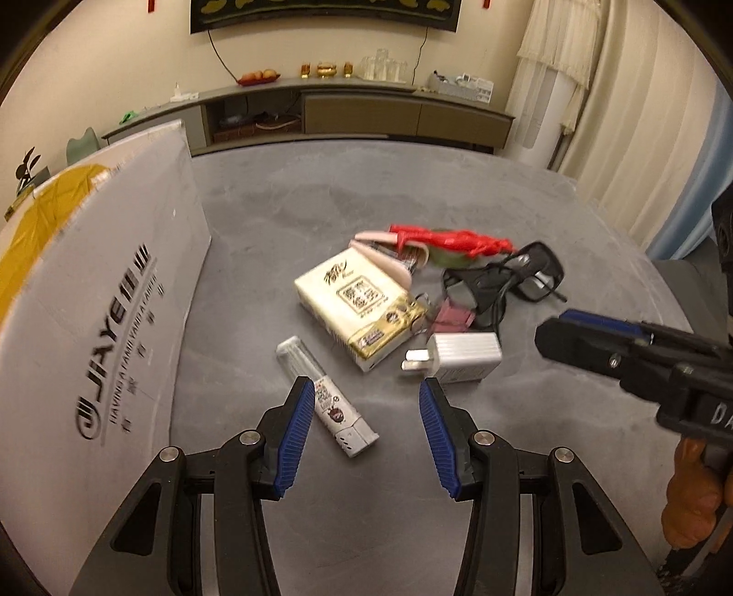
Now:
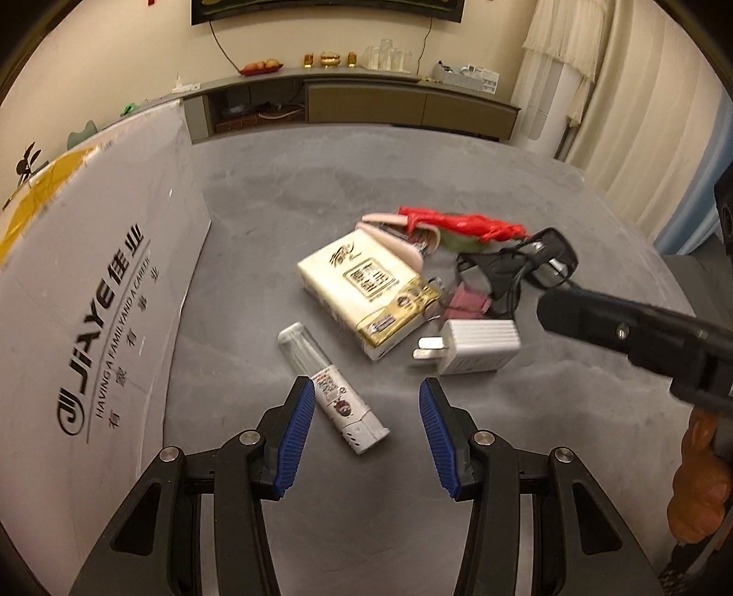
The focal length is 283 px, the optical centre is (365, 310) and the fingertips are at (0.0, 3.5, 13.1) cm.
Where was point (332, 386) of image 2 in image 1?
[326, 395]
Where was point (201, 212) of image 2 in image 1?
[202, 230]
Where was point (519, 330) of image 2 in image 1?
[502, 342]
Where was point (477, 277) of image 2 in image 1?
[462, 292]
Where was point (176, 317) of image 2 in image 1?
[180, 330]
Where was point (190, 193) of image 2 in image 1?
[192, 212]
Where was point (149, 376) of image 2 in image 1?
[157, 386]
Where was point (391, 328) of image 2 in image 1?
[380, 342]
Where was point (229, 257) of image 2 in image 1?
[229, 273]
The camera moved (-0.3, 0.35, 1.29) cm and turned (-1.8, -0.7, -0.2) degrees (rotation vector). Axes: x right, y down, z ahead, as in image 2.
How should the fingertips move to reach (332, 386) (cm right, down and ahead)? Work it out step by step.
In image 1: (326, 395)
Lens distortion: small
Corrected for the turn = (326, 395) rotated by (1.8, 0.7, 0.2) degrees = (330, 385)
Parallax in x = 330 - 332 = -2 px, too small to triangulate
Depth: about 14.0 cm
Right of the camera: about -1.7 cm
Down from the camera: about 3.9 cm
From the fingertips = (right, down, depth) - fingertips = (-1.7, 3.9, 14.0) - (0.0, 3.5, 13.1) = (-1.7, 0.4, 0.9) cm
Between the fingers? maybe
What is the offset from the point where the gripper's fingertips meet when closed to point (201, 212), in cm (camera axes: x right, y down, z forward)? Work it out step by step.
In image 1: (202, 230)
Lens distortion: too large to triangulate
Depth: about 19.1 cm
Right of the camera: about -13.3 cm
Down from the camera: about -7.9 cm
From the fingertips = (right, down, depth) - fingertips = (-13.3, -7.9, 19.1) - (0.0, 3.5, 13.1) = (-13.3, -11.4, 6.0) cm
Between the fingers? no
